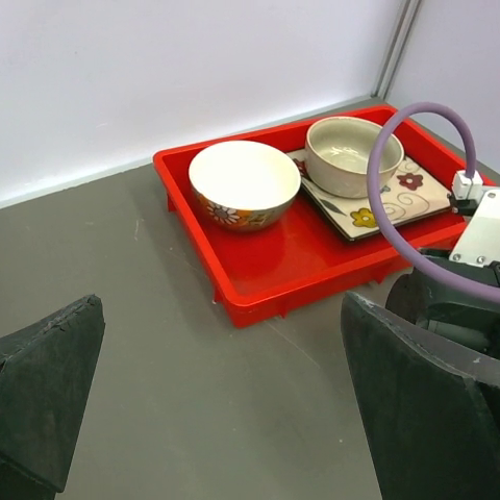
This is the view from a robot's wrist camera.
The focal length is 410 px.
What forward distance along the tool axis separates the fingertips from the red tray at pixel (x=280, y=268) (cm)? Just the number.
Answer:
25.8
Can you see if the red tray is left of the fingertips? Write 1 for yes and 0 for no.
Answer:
0
